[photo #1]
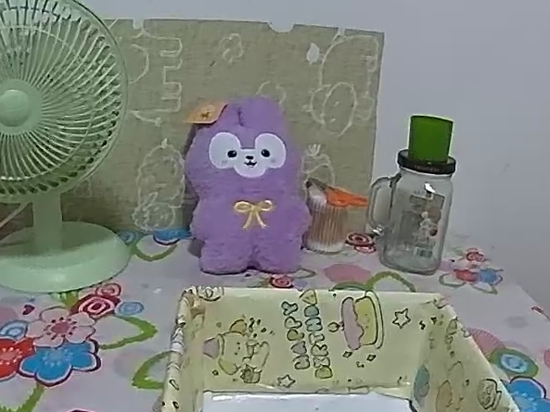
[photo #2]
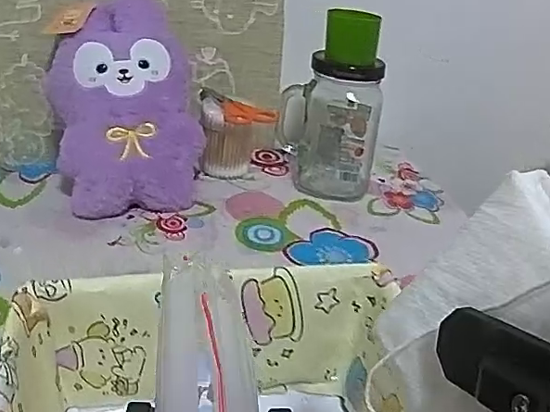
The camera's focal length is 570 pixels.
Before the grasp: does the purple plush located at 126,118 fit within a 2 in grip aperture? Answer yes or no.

no

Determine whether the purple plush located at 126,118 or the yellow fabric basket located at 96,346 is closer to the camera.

the yellow fabric basket

